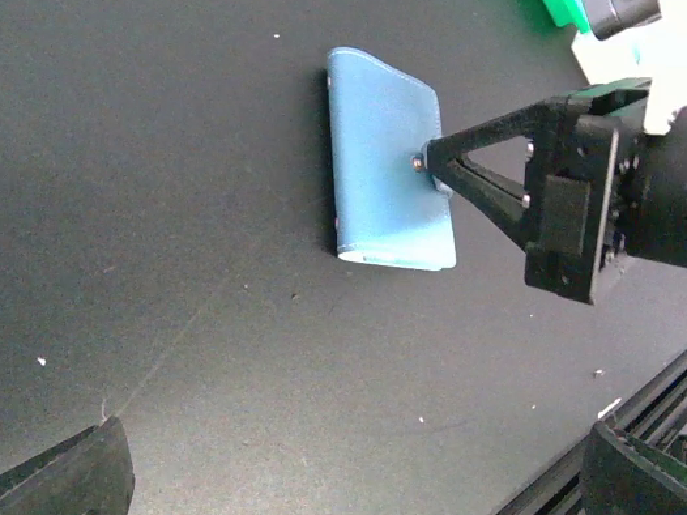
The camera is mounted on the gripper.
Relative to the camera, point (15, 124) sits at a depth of 16.9 centimetres.
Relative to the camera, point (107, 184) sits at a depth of 18.3 centimetres.
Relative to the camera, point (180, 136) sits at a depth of 20.6 centimetres.
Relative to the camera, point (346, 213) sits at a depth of 23.3 centimetres.
